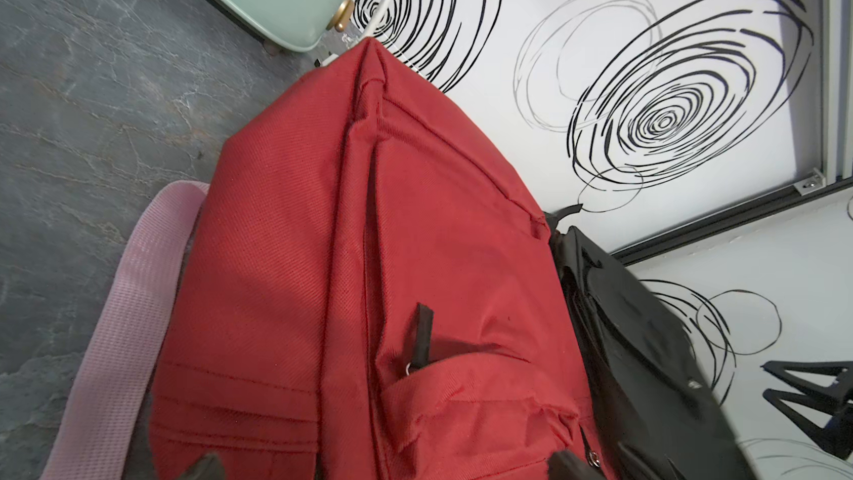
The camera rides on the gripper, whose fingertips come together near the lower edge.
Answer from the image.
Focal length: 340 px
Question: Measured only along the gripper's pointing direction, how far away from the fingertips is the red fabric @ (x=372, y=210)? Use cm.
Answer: 11 centimeters.

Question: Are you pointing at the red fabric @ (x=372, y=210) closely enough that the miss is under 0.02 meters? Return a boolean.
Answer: False

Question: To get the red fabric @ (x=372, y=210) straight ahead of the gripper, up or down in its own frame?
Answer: Up.

